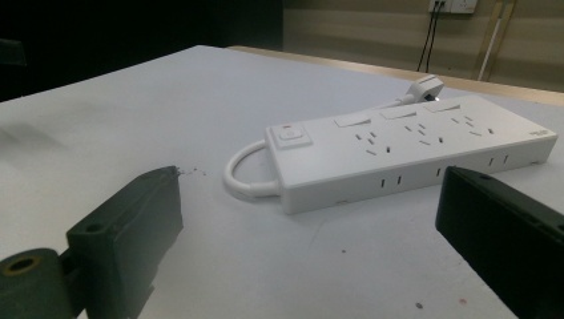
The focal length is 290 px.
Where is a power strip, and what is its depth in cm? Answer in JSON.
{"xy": [406, 150], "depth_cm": 21.0}
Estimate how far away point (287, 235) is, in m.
0.18
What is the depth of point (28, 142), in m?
0.31
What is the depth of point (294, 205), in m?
0.19
